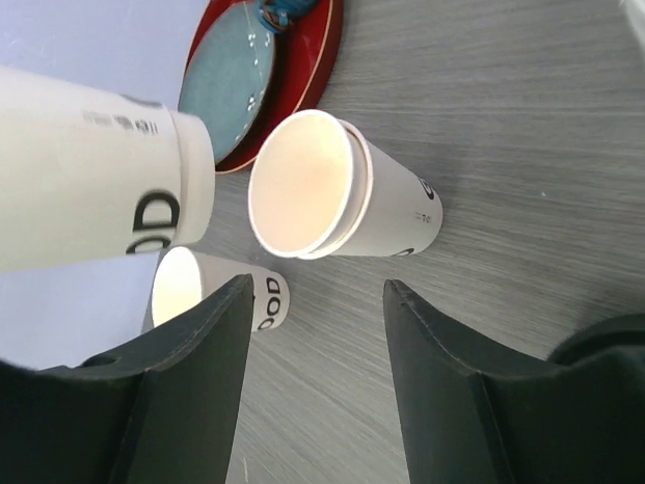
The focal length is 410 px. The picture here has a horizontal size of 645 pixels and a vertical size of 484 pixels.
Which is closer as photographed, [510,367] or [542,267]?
[510,367]

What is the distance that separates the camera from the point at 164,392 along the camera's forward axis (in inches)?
2.69

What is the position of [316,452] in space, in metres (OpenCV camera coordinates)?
(-0.006, 0.190, 0.366)

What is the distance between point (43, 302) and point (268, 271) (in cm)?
42.3

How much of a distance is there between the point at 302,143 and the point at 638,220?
0.196 m

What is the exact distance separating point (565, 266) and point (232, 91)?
17.11 inches

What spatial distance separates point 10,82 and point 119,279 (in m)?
0.613

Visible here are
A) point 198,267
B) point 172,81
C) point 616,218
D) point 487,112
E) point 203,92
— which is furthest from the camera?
point 172,81

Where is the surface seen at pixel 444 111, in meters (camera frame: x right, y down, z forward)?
(0.097, -0.104, 0.321)

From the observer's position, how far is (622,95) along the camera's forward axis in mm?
239

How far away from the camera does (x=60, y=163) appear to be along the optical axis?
131 mm

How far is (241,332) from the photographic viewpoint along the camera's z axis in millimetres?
129

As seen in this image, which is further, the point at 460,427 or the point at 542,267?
the point at 542,267

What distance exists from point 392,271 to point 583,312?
139 mm

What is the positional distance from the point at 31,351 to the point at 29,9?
482mm

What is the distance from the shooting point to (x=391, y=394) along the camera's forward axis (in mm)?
321

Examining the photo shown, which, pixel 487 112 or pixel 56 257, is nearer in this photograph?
pixel 56 257

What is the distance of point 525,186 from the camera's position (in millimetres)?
271

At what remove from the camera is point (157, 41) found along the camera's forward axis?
625mm

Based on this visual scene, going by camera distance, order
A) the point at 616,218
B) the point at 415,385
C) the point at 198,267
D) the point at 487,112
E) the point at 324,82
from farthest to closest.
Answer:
the point at 324,82, the point at 198,267, the point at 487,112, the point at 616,218, the point at 415,385

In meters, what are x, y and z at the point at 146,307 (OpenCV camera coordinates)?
(-0.284, 0.106, 0.656)

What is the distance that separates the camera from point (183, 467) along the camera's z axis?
0.080 metres

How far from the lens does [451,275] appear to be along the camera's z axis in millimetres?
299
